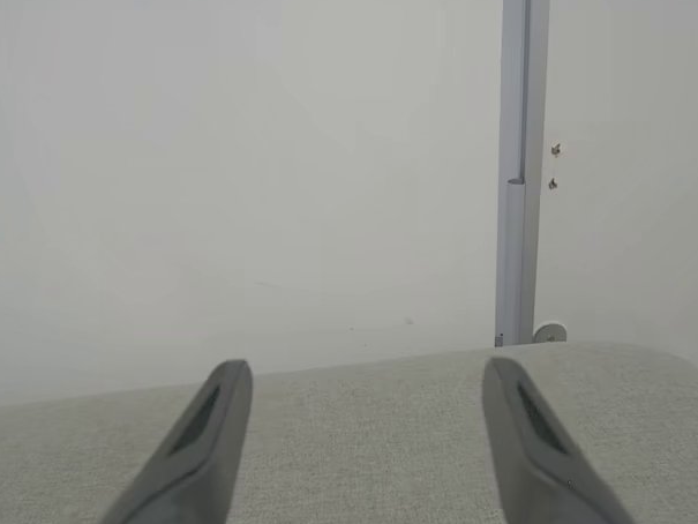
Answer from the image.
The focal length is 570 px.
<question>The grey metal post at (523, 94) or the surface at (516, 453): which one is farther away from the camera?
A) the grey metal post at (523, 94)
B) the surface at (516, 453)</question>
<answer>A)</answer>
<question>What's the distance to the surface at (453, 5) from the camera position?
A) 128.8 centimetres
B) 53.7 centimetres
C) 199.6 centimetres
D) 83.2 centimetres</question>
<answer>B)</answer>
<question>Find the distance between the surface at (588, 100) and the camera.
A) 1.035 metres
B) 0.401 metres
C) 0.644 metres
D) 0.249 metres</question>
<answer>C)</answer>
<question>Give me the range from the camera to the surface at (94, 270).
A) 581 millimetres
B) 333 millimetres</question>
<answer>A)</answer>
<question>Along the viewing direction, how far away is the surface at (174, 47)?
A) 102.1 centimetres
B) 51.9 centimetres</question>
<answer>B)</answer>
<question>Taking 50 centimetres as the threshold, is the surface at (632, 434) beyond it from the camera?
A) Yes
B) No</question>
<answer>B)</answer>
